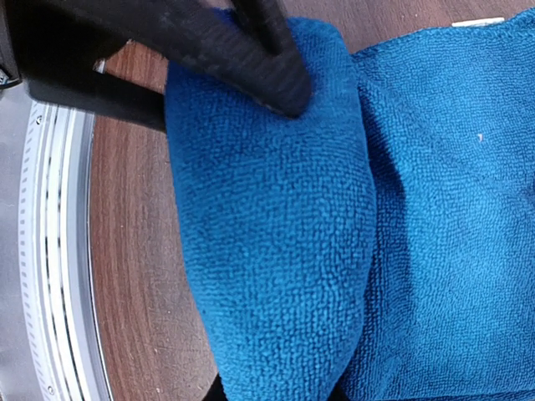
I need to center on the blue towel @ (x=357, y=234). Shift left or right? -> Right for the blue towel @ (x=357, y=234).
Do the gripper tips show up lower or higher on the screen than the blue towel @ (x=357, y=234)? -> The gripper tips are lower in the image.
